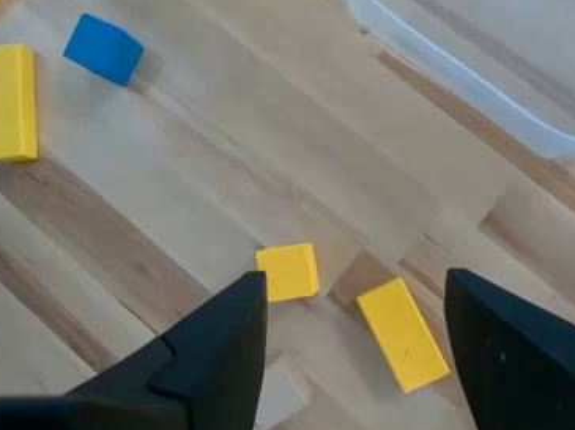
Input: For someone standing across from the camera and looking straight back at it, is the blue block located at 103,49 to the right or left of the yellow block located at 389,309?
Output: right
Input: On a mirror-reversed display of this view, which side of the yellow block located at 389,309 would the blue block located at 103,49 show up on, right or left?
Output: right
